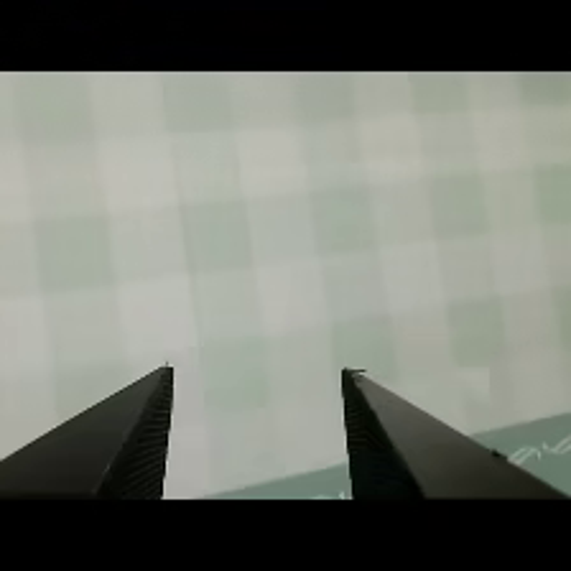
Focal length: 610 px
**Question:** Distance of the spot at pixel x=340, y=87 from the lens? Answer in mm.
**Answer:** 381mm.

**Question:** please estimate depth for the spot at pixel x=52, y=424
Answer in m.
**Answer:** 0.322m.

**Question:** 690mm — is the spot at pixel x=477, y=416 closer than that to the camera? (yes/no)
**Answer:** Yes.

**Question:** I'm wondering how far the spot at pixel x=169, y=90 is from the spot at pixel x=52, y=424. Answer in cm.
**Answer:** 19.8cm.

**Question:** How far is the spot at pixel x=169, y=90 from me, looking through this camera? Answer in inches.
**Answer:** 13.9in.

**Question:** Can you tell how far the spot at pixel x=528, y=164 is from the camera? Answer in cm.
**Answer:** 41.0cm.

